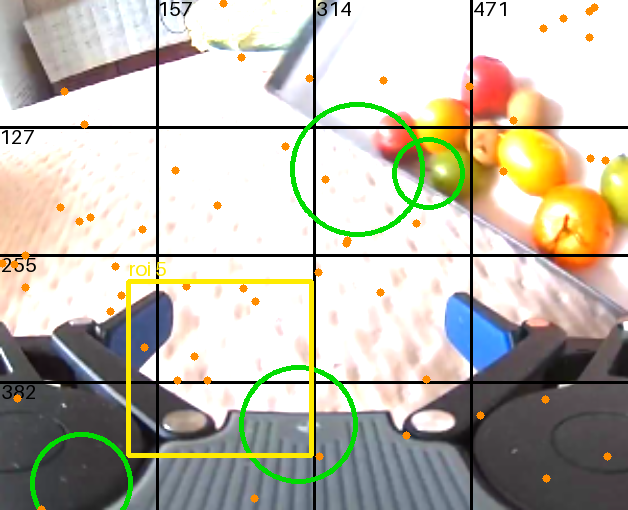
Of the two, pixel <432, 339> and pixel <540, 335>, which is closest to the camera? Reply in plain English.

Going with pixel <540, 335>.

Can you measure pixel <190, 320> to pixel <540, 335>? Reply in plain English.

Roughly 6.7 inches in a straight line.

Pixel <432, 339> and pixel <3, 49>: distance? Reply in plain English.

About 76.2 inches, straight-line.

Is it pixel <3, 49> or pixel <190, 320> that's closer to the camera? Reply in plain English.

I'd say pixel <190, 320>.

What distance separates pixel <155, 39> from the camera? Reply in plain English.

Around 59.6 inches.

